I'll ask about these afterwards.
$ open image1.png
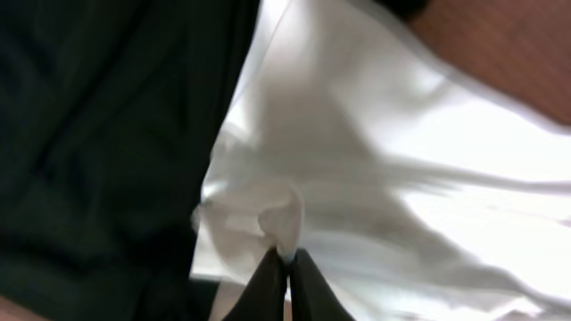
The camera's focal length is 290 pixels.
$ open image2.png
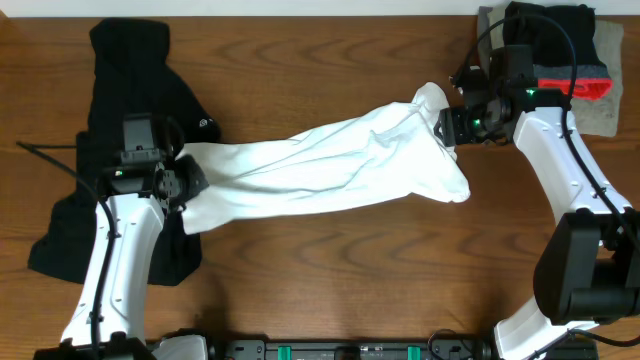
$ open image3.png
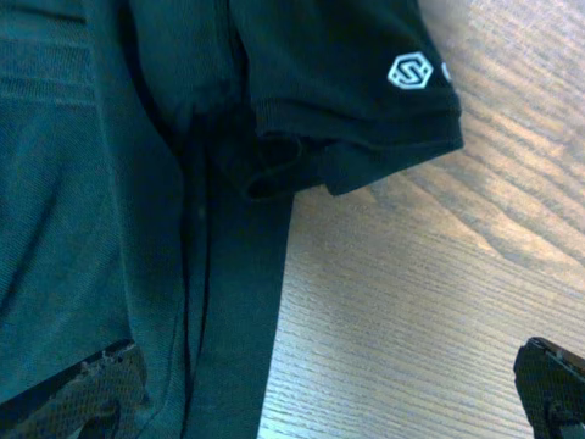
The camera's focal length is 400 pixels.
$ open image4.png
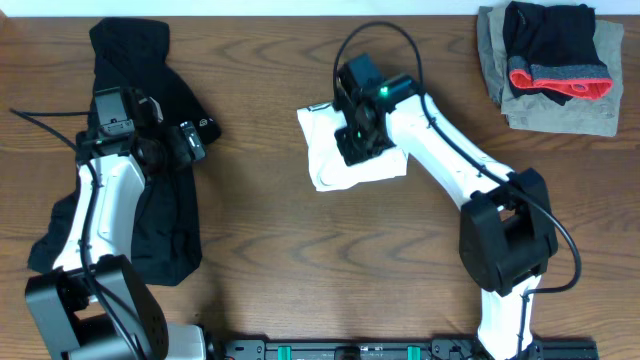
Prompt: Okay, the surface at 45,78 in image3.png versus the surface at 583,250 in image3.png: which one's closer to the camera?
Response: The surface at 45,78 in image3.png is nearer.

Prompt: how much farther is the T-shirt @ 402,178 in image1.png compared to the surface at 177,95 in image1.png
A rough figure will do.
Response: Approximately 4 cm.

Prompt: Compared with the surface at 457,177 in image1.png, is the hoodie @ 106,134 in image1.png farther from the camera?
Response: No.

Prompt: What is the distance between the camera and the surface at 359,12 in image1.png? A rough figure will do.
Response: It's about 20 cm away.

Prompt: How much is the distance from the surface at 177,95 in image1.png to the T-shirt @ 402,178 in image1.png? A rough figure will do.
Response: 17 cm

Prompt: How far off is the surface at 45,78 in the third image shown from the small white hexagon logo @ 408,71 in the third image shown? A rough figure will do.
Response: Looks like 15 cm.

